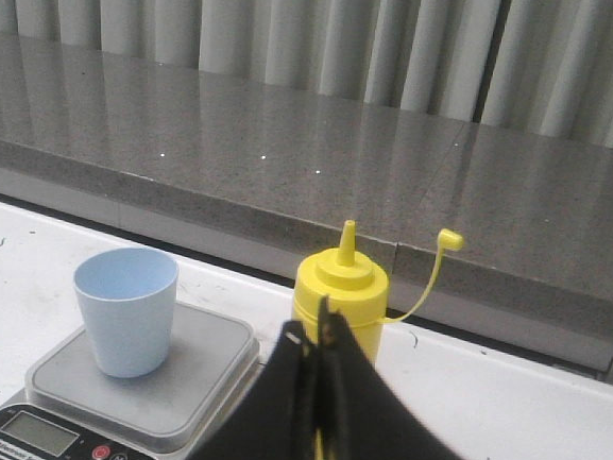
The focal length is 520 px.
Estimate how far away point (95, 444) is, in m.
0.38
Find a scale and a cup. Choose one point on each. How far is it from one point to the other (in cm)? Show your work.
Scale: pixel (79, 424), depth ≈ 39.0 cm
Cup: pixel (125, 286), depth ≈ 42.1 cm
Gap across the image ≈ 10.0 cm
Depth gap = 42.1 - 39.0 = 3.1 cm
Distance = √(gap across the image² + depth gap²) = √(10.0² + 3.1²) = 10.5 cm
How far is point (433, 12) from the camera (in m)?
1.05
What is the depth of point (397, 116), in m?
1.05
